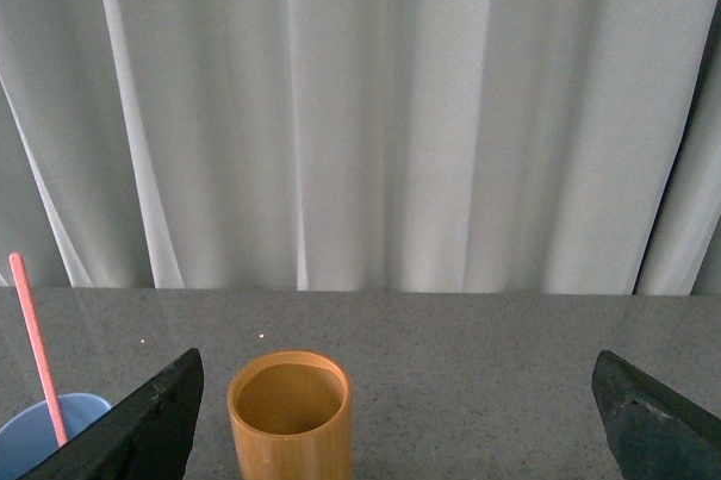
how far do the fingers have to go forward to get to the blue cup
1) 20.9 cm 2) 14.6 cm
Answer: 2)
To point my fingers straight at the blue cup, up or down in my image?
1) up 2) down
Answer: 2)
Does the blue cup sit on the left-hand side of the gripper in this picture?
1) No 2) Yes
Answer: 2)
